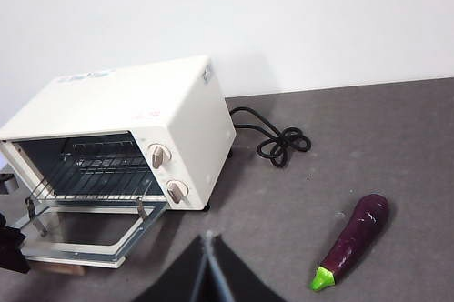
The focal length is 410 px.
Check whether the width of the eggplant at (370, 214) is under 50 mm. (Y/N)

Y.

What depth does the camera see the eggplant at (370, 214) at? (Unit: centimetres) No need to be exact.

~55 cm.

